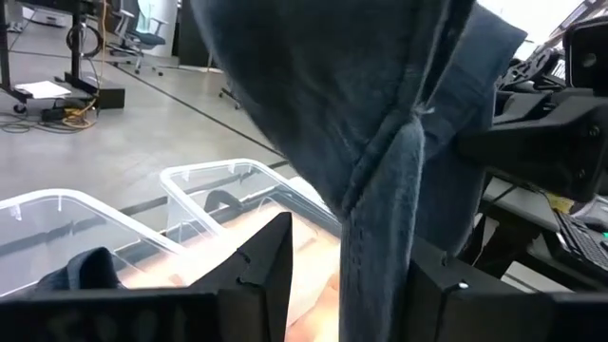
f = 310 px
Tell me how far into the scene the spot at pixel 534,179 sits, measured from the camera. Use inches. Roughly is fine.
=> 7
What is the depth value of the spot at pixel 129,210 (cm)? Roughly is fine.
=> 194
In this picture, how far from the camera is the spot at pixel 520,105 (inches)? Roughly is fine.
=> 8
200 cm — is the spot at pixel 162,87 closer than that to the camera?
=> nope
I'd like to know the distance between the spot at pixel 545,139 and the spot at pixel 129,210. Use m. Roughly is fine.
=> 2.18
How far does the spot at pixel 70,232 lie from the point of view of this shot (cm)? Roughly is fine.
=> 38
